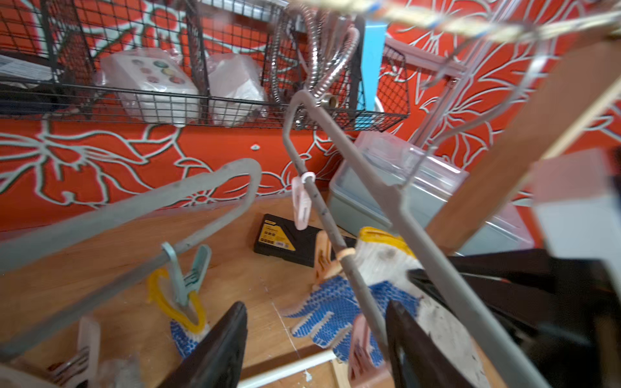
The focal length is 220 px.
Checking: how far is point (80, 353) from my camera right now? No need to be exact. Spell it out.

twenty-eight centimetres

How far off is point (499, 147) from point (255, 265)? No need to be exact. Spell it out.

forty-two centimetres

Which is more close to camera, point (488, 92) or point (499, 147)?

point (499, 147)

What's the camera depth reading for point (260, 327)? No need to be exact. Spell it out.

thirty-seven centimetres

